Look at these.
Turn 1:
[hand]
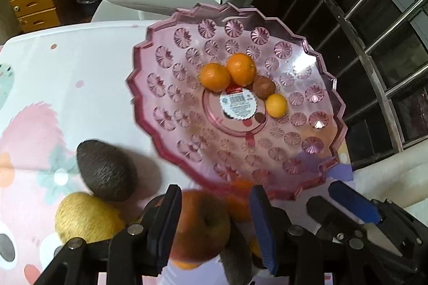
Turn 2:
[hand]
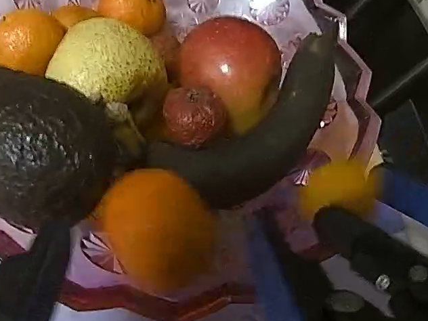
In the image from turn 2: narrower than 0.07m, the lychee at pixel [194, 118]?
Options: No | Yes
Yes
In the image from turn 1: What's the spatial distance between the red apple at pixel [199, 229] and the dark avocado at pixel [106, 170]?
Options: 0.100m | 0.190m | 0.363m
0.100m
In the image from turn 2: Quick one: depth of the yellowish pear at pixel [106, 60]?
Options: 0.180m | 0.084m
0.180m
